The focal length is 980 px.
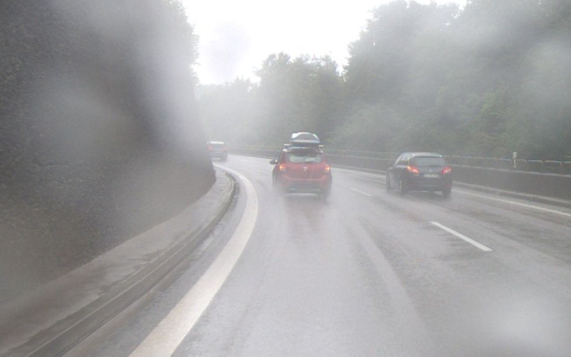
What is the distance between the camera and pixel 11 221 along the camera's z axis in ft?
30.8

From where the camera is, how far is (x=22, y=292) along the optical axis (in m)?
9.19

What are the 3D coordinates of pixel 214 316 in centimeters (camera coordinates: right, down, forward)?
(-64, 121, 911)

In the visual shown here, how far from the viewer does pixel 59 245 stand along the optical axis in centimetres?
1072

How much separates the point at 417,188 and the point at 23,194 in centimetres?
2343

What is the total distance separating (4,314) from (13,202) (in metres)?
1.50

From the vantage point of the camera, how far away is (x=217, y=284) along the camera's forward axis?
36.9 feet

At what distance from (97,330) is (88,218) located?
12.0 feet

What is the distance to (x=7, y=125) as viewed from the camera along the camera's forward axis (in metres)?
9.97

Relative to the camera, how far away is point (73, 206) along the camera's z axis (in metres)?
11.7

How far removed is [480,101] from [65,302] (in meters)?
62.9

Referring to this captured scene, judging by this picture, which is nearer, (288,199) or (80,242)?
(80,242)

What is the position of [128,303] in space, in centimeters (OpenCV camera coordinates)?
(-148, 113, 953)

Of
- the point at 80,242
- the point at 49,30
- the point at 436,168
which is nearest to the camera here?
the point at 80,242

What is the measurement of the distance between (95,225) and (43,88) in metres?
1.80

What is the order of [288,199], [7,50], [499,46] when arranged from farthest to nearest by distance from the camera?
[499,46]
[288,199]
[7,50]

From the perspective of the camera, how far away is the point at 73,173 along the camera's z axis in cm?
1220

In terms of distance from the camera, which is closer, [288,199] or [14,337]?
[14,337]

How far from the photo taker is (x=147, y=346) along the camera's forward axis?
7.74 m

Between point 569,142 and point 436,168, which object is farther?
point 569,142

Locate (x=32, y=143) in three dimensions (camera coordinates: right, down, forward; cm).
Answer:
(-268, -36, 1071)

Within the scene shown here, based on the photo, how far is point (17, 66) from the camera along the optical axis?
429 inches

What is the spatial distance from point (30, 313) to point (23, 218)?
1.42 m
